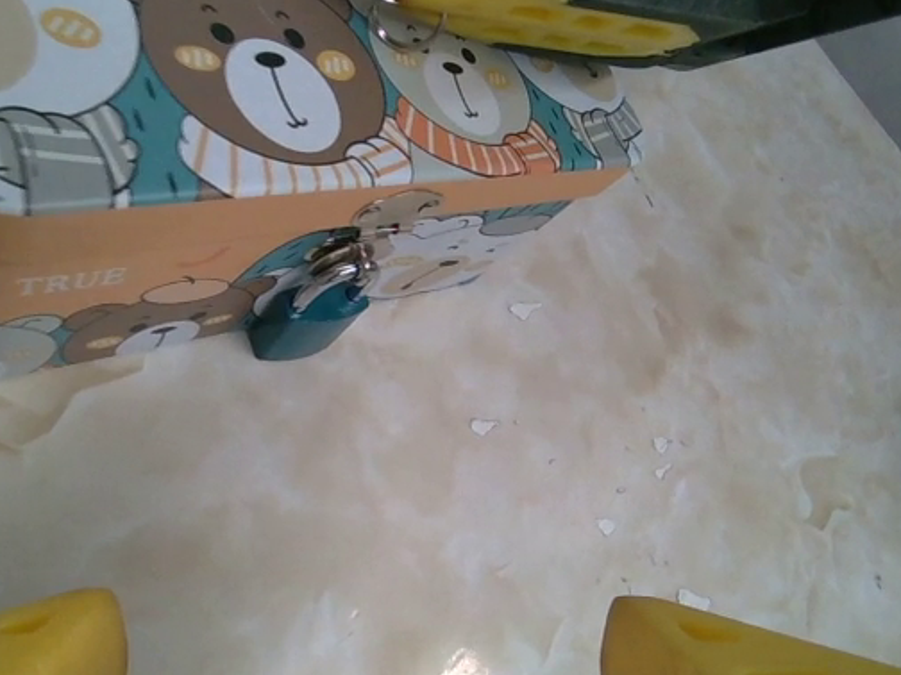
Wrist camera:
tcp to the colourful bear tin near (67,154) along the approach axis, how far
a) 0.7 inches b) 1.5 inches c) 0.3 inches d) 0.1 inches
b) 1.5 inches

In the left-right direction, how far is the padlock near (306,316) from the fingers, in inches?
Left: 0.6 inches.

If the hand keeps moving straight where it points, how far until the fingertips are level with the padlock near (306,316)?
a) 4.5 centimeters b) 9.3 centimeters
b) 9.3 centimeters

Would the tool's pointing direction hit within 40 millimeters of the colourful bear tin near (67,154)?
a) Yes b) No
b) No

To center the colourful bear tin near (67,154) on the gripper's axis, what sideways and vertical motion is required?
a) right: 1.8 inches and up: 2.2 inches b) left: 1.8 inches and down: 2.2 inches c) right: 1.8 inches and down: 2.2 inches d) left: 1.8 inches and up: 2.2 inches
d) left: 1.8 inches and up: 2.2 inches

